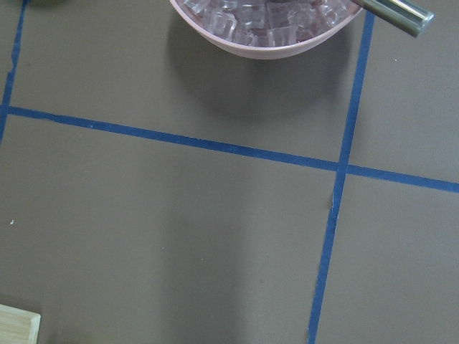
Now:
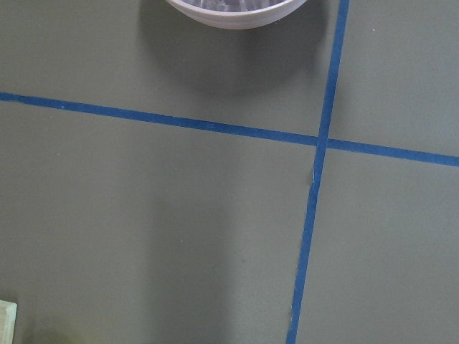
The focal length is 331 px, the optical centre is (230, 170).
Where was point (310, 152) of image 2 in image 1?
[330, 177]
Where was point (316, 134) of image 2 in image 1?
[337, 160]
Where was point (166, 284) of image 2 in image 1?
[185, 301]
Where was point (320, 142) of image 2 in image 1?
[340, 168]
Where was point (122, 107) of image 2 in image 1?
[149, 128]
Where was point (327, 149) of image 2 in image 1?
[347, 175]
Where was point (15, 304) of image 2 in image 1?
[39, 315]
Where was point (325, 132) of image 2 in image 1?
[346, 159]
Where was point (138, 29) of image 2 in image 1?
[166, 54]
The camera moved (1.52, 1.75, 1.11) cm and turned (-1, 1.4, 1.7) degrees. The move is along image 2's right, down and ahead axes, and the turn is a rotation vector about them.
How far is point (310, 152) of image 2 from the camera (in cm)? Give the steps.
Match in image 1: (330, 177)
Lens distortion: small
Corrected for the turn = (330, 177) rotated by (1, -1.4, -1.7) degrees = (321, 168)
Parallax in y = 168 − 152 = 16 px
Pixels from centre = 168 − 170 = -2 px
Depth = (focal length × move down − pixels from centre × move ahead) ÷ parallax = (331 × 1.75 − (-2) × 1.11) ÷ 16 = (579.25 − (-2.22)) ÷ 16 = 581.47 ÷ 16 = 36.3 cm
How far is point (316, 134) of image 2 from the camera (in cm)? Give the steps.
Match in image 1: (337, 160)
Lens distortion: small
Corrected for the turn = (337, 160) rotated by (1, -1.4, -1.7) degrees = (328, 151)
Parallax in y = 151 − 134 = 17 px
Pixels from centre = 151 − 170 = -19 px
Depth = (focal length × move down − pixels from centre × move ahead) ÷ parallax = (331 × 1.75 − (-19) × 1.11) ÷ 17 = (579.25 − (-21.09)) ÷ 17 = 600.34 ÷ 17 = 35.3 cm
